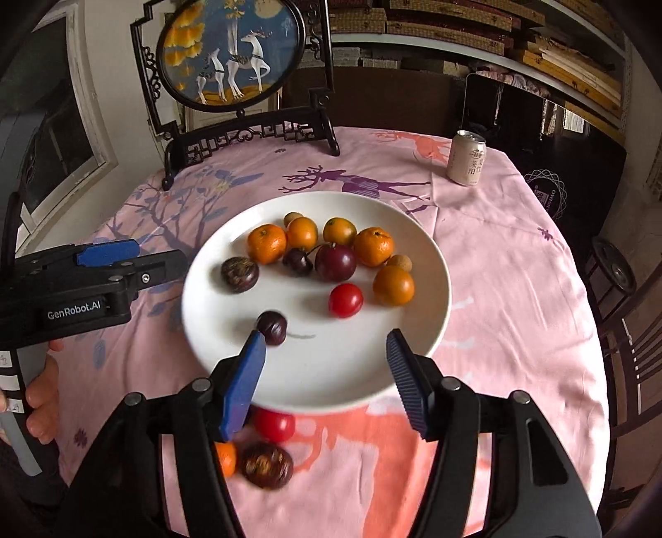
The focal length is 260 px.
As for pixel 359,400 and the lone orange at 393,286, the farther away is the lone orange at 393,286.
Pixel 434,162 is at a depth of 45 cm.
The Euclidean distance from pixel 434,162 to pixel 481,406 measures 49 cm.
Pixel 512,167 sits 44 cm from the camera.
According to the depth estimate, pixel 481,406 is 7 cm from the camera.
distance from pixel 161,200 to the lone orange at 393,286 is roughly 48 cm
